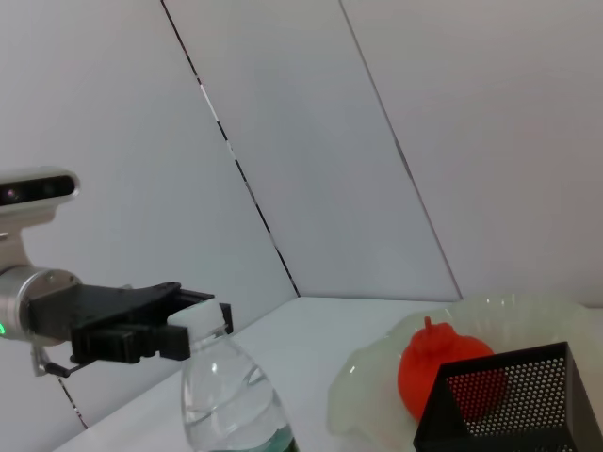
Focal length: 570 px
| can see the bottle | True. |
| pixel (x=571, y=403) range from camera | 25.9 cm. |
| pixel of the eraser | Eraser not found. |
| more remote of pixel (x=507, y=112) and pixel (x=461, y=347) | Pixel (x=507, y=112). |
